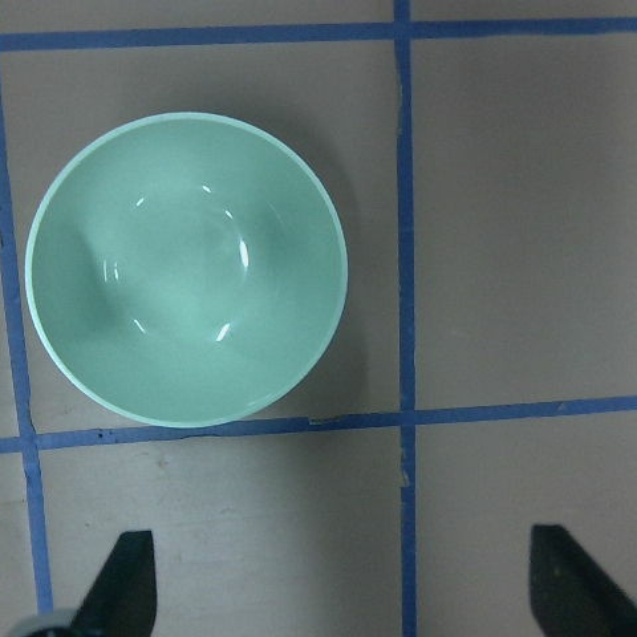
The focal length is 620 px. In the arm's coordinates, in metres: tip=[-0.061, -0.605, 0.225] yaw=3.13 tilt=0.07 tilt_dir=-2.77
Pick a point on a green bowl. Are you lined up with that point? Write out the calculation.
Green bowl: pixel (187, 271)
Where the gripper would land: (288, 380)
Offset right in the image ≈ -0.059 m
Offset up in the image ≈ 0.070 m
Image right, in the arm's axes = (cos(yaw), sin(yaw)) = (cos(3.13), sin(3.13)) = (-1.000, 0.012)
Image up, in the arm's axes = (-sin(yaw), cos(yaw)) = (-0.012, -1.000)
Move = offset right × image right + offset up × image up = -0.059 × (-1.000, 0.012) + 0.070 × (-0.012, -1.000) = (0.058, -0.071) m
New position = tip + move = (-0.061, -0.605) + (0.058, -0.071) = (-0.003, -0.676) m
Distance to move = √(0.058² + (-0.071)²) = 0.092 m
Lined up (within 0.02 m)? 0.092 ≥ 0.02, so no
